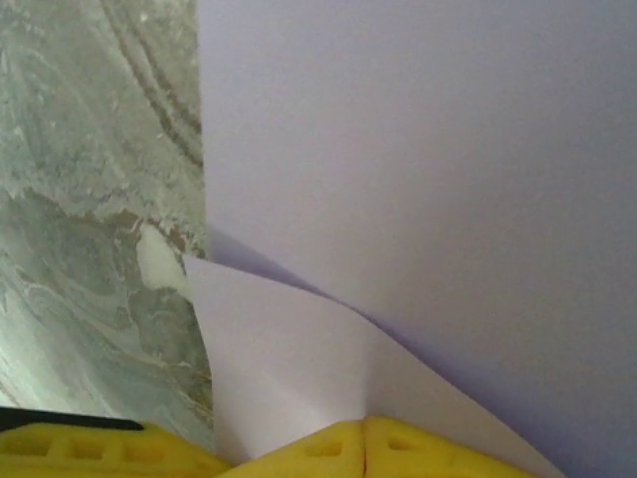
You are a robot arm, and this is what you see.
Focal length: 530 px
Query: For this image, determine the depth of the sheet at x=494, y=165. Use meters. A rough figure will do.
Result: 0.06m or so.
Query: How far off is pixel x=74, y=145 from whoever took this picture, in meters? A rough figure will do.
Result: It's 0.13m away.
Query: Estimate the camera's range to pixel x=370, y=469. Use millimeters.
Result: Roughly 71mm from the viewpoint.
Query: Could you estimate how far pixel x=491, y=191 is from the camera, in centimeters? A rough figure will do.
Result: Roughly 6cm.
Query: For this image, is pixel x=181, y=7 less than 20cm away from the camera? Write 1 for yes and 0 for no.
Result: 1
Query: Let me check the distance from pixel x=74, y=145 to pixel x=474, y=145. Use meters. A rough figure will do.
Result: Best guess: 0.11m.
